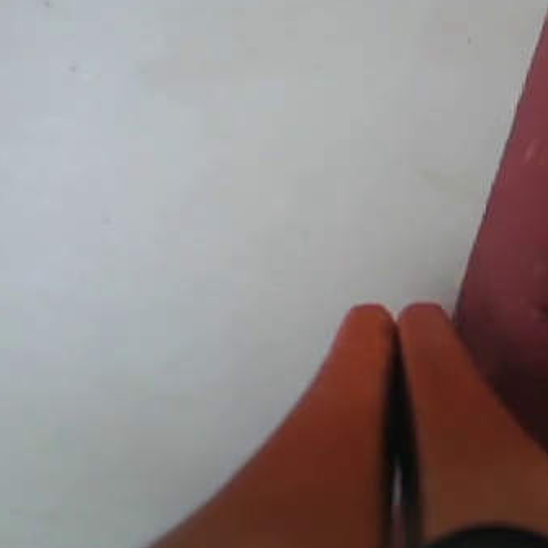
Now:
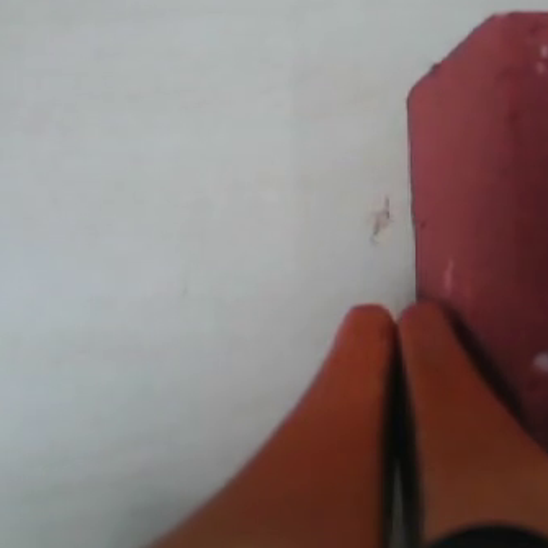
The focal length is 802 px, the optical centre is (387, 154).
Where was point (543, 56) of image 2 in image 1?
moved
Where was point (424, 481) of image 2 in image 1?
on the gripper
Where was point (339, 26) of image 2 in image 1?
out of view
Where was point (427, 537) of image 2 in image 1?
on the gripper
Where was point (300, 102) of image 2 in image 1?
out of view
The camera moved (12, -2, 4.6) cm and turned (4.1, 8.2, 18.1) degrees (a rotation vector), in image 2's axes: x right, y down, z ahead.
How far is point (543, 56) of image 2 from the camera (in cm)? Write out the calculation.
In image 1: it moved, so can't triangulate
Depth by eye ≈ 10.1 cm
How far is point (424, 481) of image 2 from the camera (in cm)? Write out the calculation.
In image 1: it moves with the camera, so can't triangulate
Depth by eye ≈ 7.3 cm
